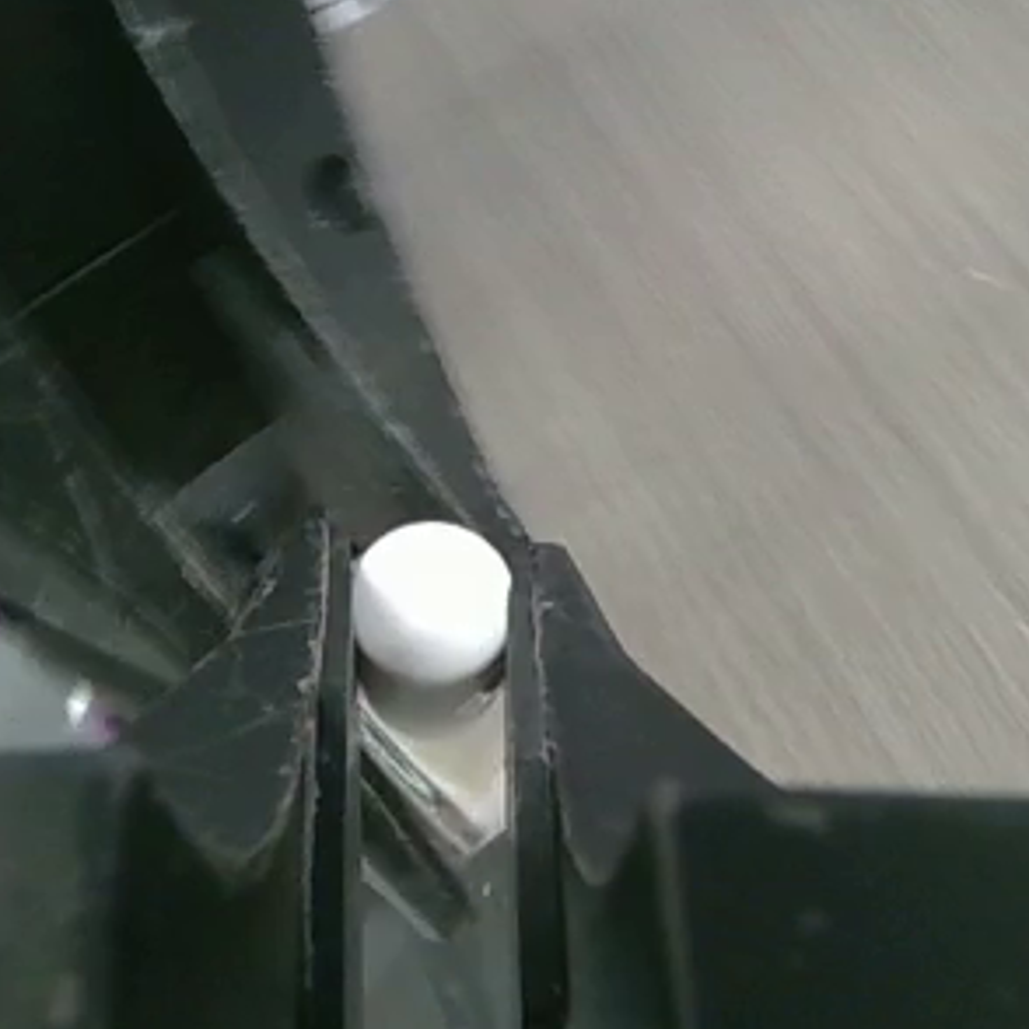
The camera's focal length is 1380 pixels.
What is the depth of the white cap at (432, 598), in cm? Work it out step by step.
Physical size ≈ 1.8 cm
Edges: (432, 523), (432, 691)
Apparent size = 691 - 523 = 168 px
Distance from the camera = focal length * physical size / apparent size = 1380 * 1.8 / 168 = 14.8 cm
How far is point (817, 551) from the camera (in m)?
0.461
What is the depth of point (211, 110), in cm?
14.3
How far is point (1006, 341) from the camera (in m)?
0.470
